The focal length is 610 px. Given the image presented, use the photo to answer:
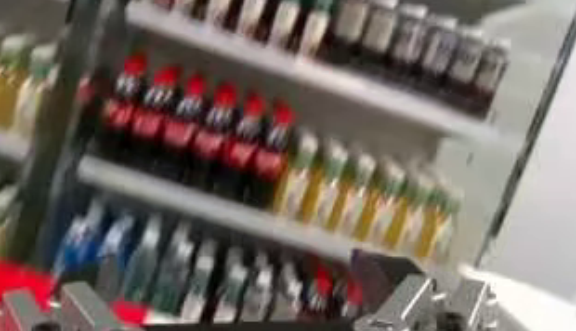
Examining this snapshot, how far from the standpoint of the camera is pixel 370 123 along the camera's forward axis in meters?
1.478

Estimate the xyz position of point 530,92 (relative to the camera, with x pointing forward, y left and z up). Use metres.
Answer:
(1.442, -0.558, 0.169)

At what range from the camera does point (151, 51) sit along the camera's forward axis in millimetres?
1357

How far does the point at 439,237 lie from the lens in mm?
1446

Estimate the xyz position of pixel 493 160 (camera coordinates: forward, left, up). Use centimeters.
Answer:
(146.1, -48.0, 1.1)

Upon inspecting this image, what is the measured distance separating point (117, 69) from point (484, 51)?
0.826 meters

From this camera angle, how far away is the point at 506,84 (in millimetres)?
1454

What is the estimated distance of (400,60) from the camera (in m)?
1.386

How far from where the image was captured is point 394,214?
1.386m

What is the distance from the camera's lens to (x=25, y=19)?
1320 millimetres

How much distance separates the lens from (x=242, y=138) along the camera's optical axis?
128.6 centimetres

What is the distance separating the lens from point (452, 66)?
55.53 inches

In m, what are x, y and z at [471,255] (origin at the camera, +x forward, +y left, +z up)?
(1.495, -0.439, -0.218)
